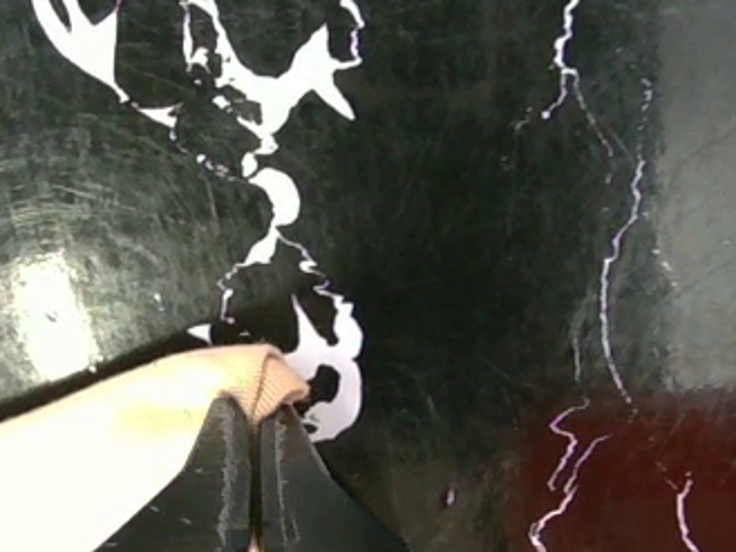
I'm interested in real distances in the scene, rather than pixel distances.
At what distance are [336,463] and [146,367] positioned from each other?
0.129 feet

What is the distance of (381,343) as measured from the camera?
6.11 inches

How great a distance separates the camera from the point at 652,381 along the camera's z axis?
156 mm

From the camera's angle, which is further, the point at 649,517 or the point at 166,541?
the point at 649,517

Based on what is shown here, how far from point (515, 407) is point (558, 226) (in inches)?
1.30

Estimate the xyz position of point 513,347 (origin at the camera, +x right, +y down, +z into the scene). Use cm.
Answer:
(2.5, 1.2, 15.5)

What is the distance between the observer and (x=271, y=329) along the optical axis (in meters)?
0.155

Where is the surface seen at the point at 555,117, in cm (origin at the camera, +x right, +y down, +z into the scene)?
(2.9, -2.5, 14.4)

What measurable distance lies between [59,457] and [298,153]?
0.233 feet

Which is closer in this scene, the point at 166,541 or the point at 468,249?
the point at 166,541

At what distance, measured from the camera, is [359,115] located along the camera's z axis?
0.144 metres

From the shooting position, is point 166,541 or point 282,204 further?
point 282,204

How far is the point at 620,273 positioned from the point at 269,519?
8.2 cm

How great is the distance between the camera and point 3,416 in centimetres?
16.1

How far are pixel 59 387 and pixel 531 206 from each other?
0.298 feet

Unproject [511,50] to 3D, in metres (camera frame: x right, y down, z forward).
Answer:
(0.022, -0.035, 0.141)

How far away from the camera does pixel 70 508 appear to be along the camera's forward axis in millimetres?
159

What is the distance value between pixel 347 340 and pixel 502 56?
2.11 inches

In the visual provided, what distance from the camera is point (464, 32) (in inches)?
5.54

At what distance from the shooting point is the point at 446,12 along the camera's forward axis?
5.52 inches

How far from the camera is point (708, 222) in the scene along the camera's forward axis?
14.8 centimetres
